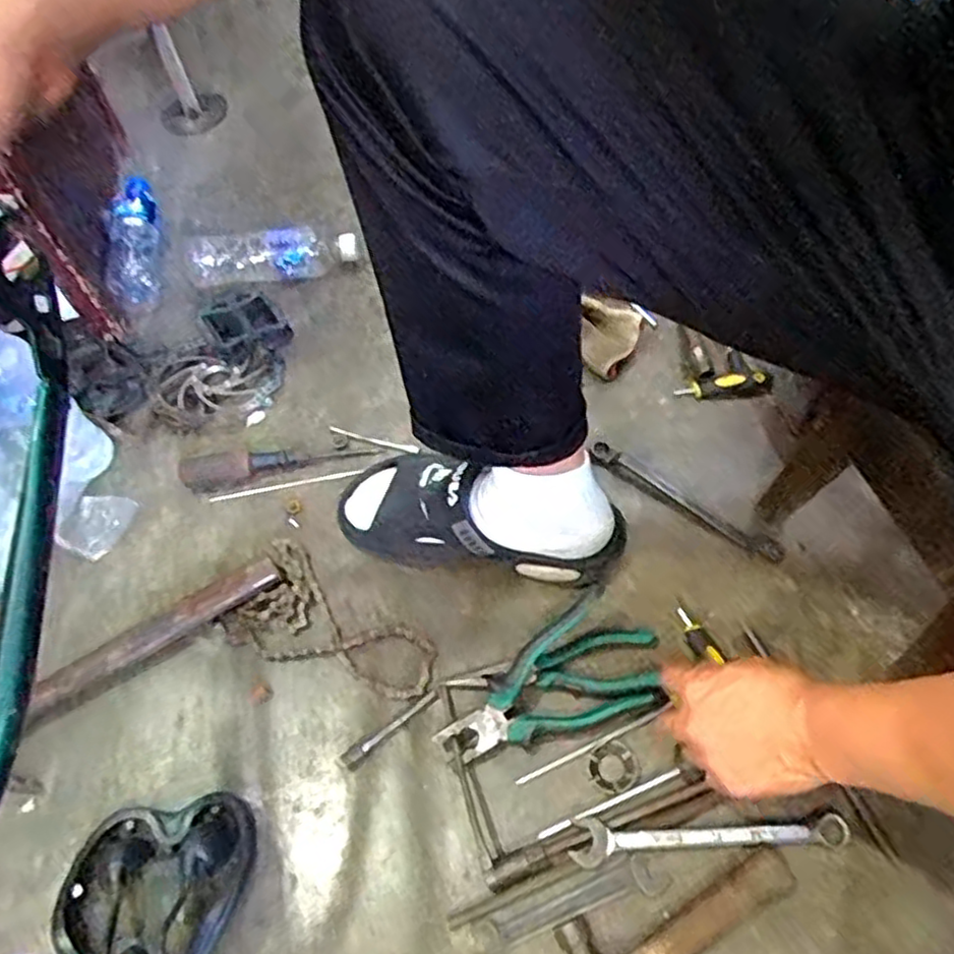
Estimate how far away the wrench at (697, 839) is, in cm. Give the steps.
Opposite edges: (571, 850), (850, 840)
Real size across the line of sight ≈ 21.7 cm
Size in the image = sqrt((850 - 571)^2 + (850 - 840)^2) = 279 px
Focal length ≈ 730 px
Distance from the camera = focal length * real size / size in the image = 730 * 21.7 / 279 = 56.8 cm
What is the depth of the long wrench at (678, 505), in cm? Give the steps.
Opposite edges: (590, 450), (782, 559)
Real size across the line of sight ≈ 22.0 cm
Size in the image = sqrt((782 - 590)^2 + (559 - 450)^2) = 221 px
Distance from the camera = focal length * real size / size in the image = 730 * 22.0 / 221 = 72.7 cm
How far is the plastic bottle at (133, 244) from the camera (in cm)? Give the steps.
Opposite edges: (135, 175), (133, 312)
Real size across the line of sight ≈ 17.8 cm
Size in the image = sqrt((135 - 133)^2 + (312 - 175)^2) = 137 px
Distance from the camera = focal length * real size / size in the image = 730 * 17.8 / 137 = 94.8 cm
